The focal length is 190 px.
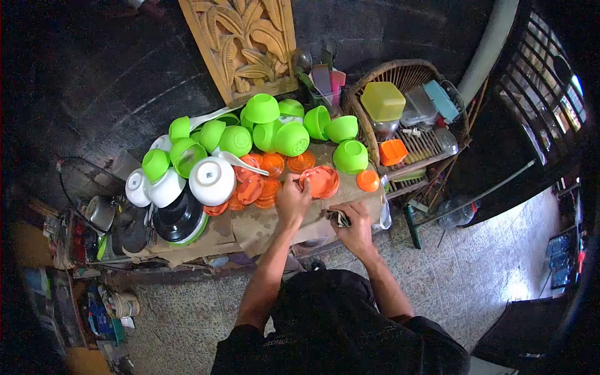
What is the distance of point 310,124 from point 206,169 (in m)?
0.331

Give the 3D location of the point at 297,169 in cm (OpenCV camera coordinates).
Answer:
(-1.4, -4.9, 57.5)

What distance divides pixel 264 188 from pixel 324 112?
0.301 metres

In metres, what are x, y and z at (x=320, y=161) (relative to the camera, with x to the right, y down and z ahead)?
(0.056, -0.076, 0.591)

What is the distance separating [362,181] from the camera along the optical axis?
0.527m

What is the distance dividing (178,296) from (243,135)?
1.635 m

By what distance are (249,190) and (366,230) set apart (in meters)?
0.335

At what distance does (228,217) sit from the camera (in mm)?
528

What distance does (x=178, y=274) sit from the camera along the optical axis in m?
1.285

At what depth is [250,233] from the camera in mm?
514

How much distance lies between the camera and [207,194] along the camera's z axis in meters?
0.502

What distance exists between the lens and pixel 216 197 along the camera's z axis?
51.0 centimetres

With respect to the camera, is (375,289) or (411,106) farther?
(411,106)

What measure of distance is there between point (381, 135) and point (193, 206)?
27.33 inches

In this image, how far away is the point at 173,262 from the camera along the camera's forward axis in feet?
1.917

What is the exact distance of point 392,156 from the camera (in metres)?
0.574

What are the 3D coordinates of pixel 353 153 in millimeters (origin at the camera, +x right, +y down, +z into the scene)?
(151, -94, 536)

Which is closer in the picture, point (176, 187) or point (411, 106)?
point (176, 187)

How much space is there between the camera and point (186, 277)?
1.297 meters

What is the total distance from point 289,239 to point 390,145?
0.456 meters

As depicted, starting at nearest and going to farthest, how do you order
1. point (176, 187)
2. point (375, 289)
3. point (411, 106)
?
1. point (375, 289)
2. point (176, 187)
3. point (411, 106)

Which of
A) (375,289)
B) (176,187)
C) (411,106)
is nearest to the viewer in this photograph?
(375,289)

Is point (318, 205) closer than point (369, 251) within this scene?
No
